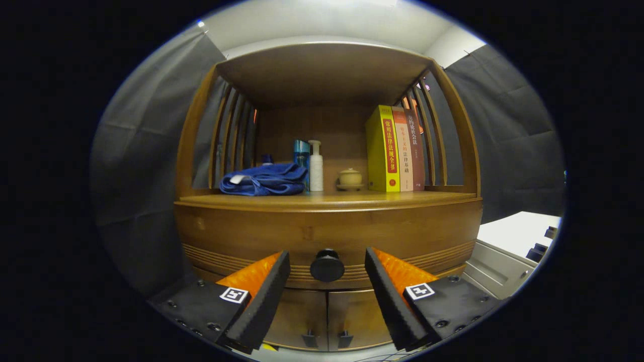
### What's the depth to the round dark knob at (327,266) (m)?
0.171 metres

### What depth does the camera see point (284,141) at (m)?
0.596 metres

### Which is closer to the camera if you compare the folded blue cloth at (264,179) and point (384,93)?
the folded blue cloth at (264,179)

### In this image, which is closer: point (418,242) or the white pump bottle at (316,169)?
point (418,242)

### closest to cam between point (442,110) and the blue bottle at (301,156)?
the blue bottle at (301,156)

